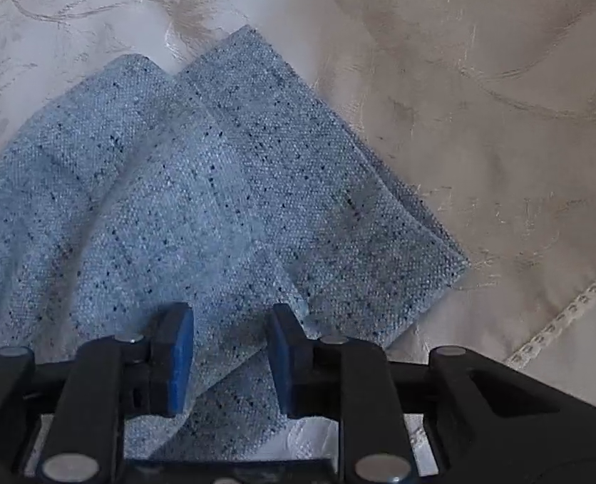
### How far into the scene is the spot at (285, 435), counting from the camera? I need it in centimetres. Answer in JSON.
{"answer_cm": 14.4}

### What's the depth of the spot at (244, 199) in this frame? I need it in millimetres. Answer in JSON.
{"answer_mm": 155}

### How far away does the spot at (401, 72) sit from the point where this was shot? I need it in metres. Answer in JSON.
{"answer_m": 0.164}

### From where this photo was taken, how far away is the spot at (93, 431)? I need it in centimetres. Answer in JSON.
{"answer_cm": 6.3}

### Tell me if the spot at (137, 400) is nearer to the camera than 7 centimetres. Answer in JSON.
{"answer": false}

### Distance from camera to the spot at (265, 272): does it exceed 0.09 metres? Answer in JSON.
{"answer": true}

